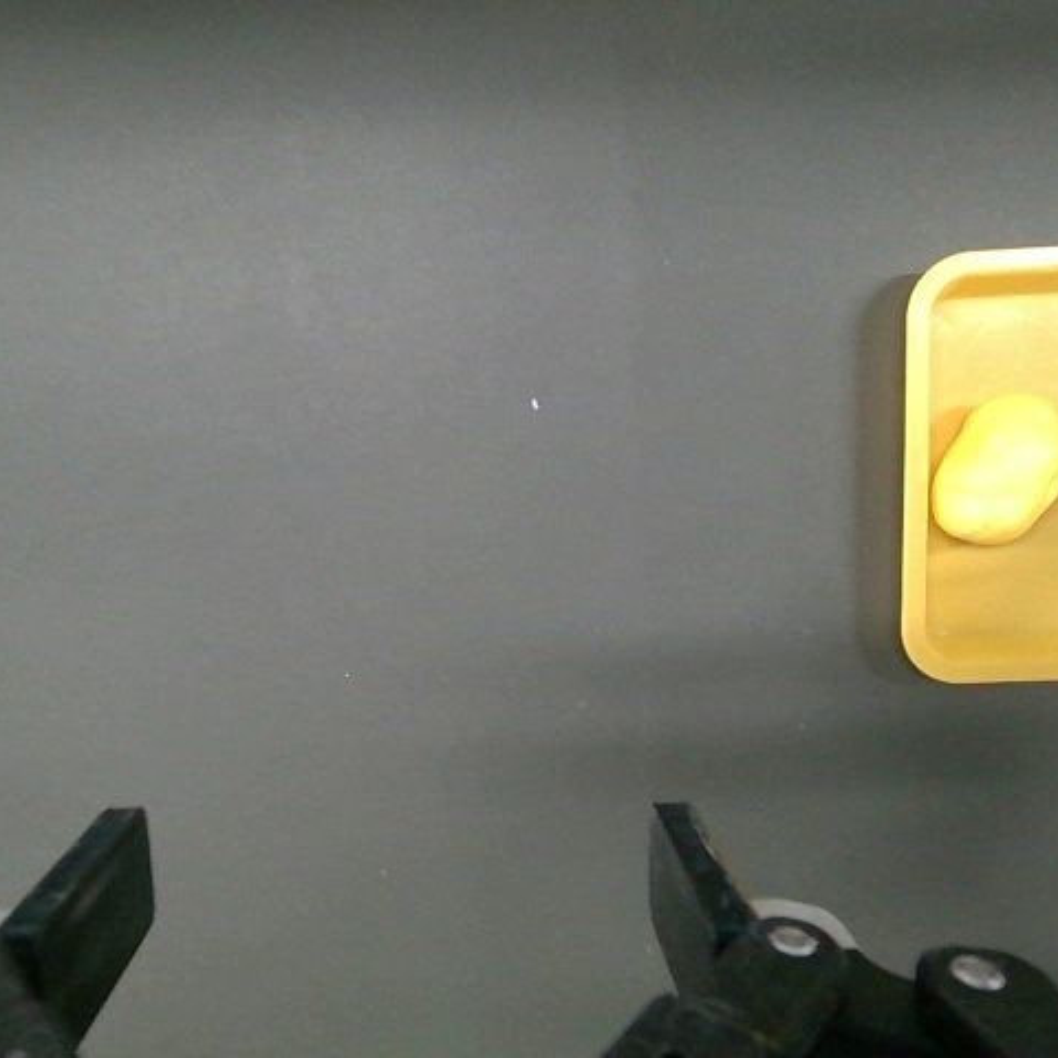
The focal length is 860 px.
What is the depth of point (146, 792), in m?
0.602
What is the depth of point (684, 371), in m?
0.546
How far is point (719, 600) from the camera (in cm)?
56.3
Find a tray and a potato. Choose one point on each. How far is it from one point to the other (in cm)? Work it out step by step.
Tray: pixel (920, 638), depth ≈ 53.3 cm
Potato: pixel (1003, 466), depth ≈ 49.9 cm
Gap in the image plane ≈ 11.0 cm
Depth gap = 53.3 - 49.9 = 3.4 cm
Total distance = sqrt(gap in the image plane^2 + depth gap^2) = sqrt(11.0^2 + 3.4^2) = 11.5 cm
